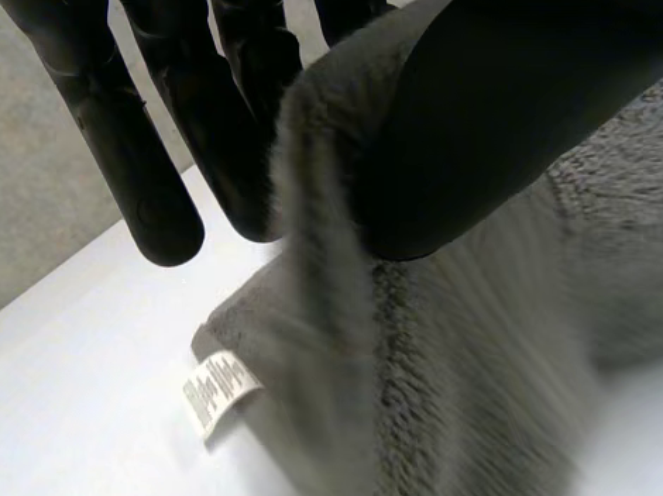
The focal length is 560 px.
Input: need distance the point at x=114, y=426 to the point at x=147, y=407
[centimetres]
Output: That's roughly 2.6 centimetres.
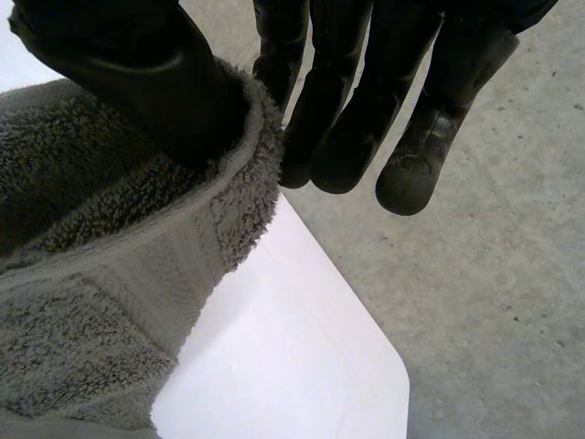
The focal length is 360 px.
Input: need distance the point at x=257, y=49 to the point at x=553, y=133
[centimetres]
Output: That's roughly 49.4 centimetres.
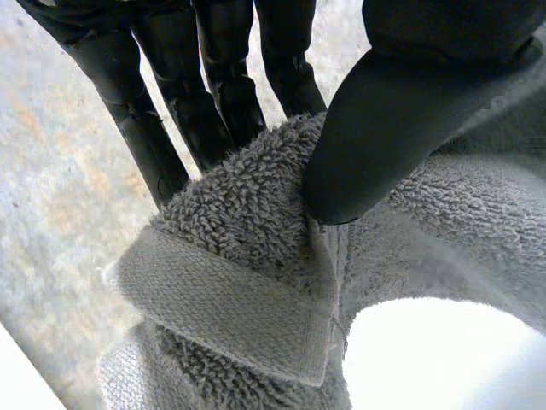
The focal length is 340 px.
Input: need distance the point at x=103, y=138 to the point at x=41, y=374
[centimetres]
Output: That's roughly 45.5 centimetres.
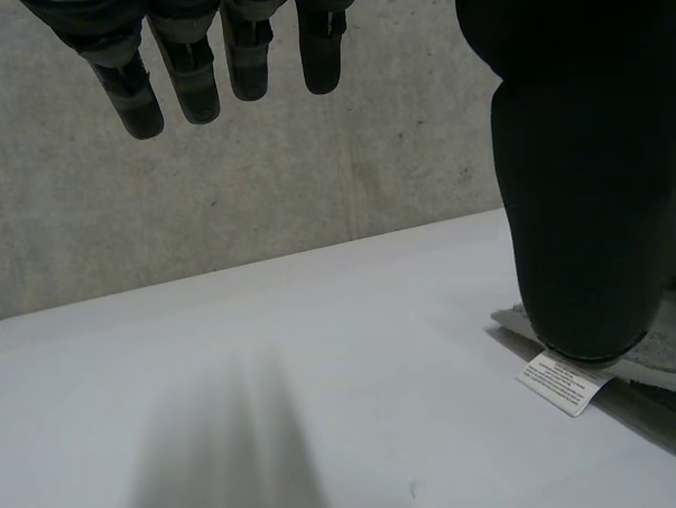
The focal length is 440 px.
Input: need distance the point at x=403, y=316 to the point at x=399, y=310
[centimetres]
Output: That's roughly 1.6 centimetres.
